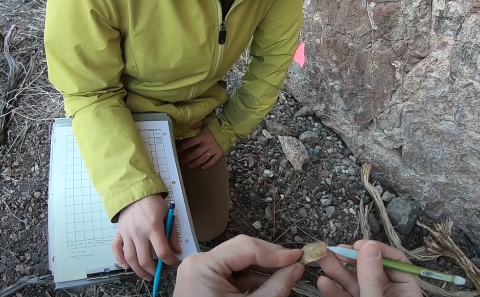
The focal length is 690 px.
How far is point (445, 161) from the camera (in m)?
1.601
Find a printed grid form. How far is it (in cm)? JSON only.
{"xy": [90, 200], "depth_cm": 120.6}
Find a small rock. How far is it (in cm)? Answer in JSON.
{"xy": [403, 214], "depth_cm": 169.3}
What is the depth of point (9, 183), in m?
1.679
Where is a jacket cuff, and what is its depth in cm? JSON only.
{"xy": [133, 195], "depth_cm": 112.6}
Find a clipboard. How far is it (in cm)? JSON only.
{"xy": [95, 244], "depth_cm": 117.1}
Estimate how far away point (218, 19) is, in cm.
120.9
